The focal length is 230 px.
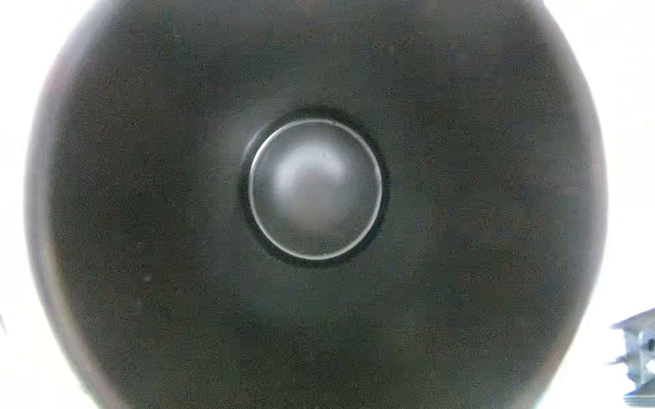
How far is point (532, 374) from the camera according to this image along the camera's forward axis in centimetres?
4.8

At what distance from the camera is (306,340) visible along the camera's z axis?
9.9cm

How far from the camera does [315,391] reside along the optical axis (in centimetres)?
5.9

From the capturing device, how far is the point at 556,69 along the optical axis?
5.3 cm

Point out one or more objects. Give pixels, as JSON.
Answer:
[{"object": "black cup", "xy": [319, 188]}]

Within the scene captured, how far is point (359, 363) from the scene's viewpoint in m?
0.088

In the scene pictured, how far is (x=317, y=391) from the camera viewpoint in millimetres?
59

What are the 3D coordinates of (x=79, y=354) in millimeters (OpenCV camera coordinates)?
(-46, 28, 44)

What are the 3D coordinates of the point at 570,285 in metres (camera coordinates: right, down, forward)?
(0.055, 0.018, 0.050)

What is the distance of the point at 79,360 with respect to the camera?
1.72 inches

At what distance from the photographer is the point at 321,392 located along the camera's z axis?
0.193 ft
